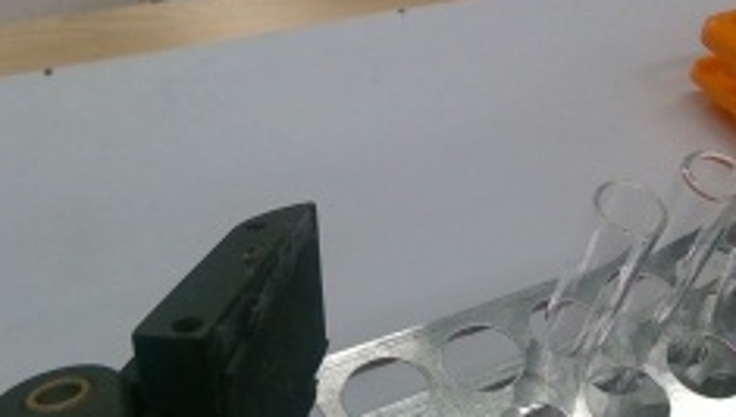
Input: Can you tell how much farther the camera is from the spot at pixel (461, 340) than from the spot at pixel (89, 377)? Use meters. No need to be exact. Digits only.
Output: 0.08
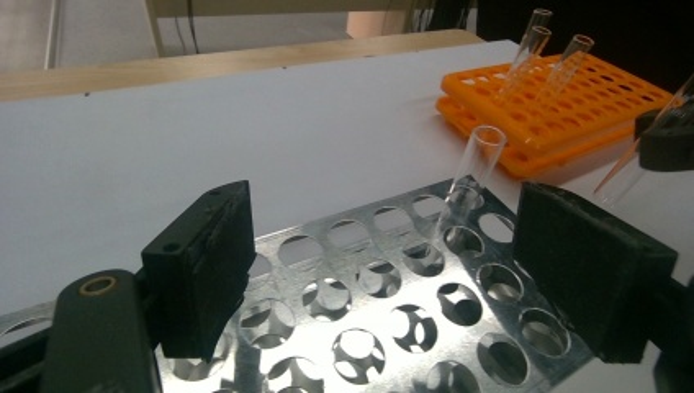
Input: Can you tell how much farther the camera is from the metal rack at pixel (367, 277) than from the spot at pixel (193, 298)? Use meters. No need to be exact. Digits only.
Output: 0.08
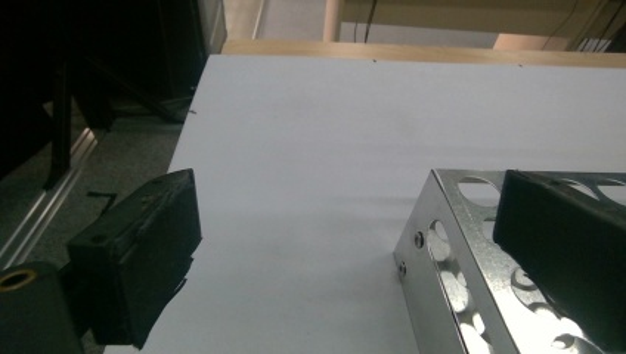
Input: Can you tell how much farther the camera is from the spot at pixel (166, 28) than from the spot at pixel (600, 92)? Use meters. No need to be exact. Digits only.
Output: 0.92
